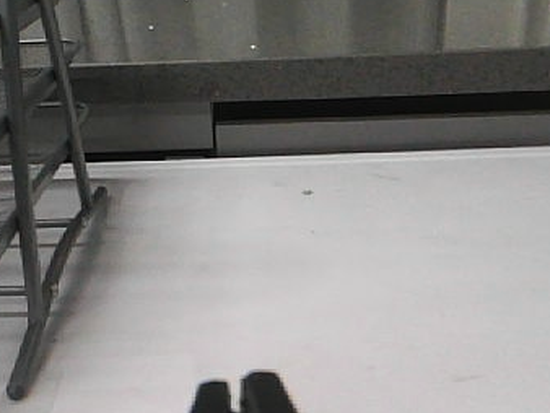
### How far does the spot at pixel x=448, y=306 lie from the point of view of this shot? A rough figure will do. Reply in plain English.
The photo places the spot at pixel x=448, y=306 at a depth of 51 cm.

### How far does the spot at pixel x=113, y=104 lie from the point of view of this shot? A rough figure will do. Reply in plain English.
The photo places the spot at pixel x=113, y=104 at a depth of 74 cm.

### How far does the spot at pixel x=179, y=173 lie from the point of view of this shot? A rough figure will do. Reply in plain English.
The photo places the spot at pixel x=179, y=173 at a depth of 73 cm.

